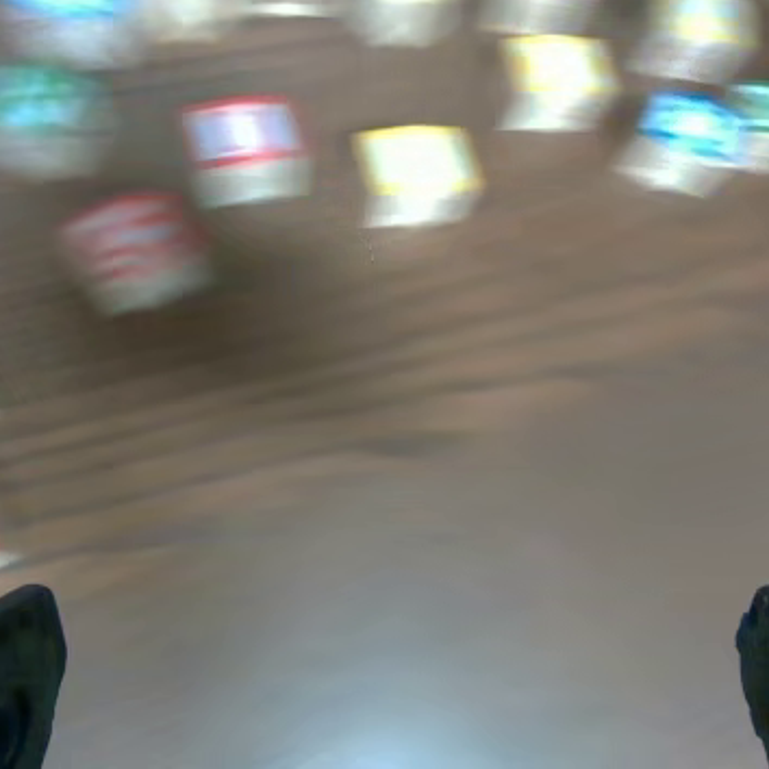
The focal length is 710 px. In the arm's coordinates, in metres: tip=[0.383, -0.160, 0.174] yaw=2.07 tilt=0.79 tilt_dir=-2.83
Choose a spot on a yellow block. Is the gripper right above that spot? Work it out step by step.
Yellow block: at (413, 157)
Going straight down, the gripper lands at: (303, 615)
Offset right in the image ≈ 0.033 m
Offset up in the image ≈ 0.180 m
Image right, in the arm's axes = (cos(yaw), sin(yaw)) = (cos(2.07), sin(2.07)) = (-0.479, 0.878)
Image up, in the arm's axes = (-sin(yaw), cos(yaw)) = (-0.878, -0.479)
Move = offset right × image right + offset up × image up = 0.033 × (-0.479, 0.878) + 0.180 × (-0.878, -0.479) = (-0.174, -0.057) m
Goal = tip + move = (0.383, -0.160) + (-0.174, -0.057) = (0.209, -0.217) m
Length of the move = √((-0.174)² + (-0.057)²) = 0.183 m
Lined up (within 0.02 m)? 0.183 ≥ 0.02, so no
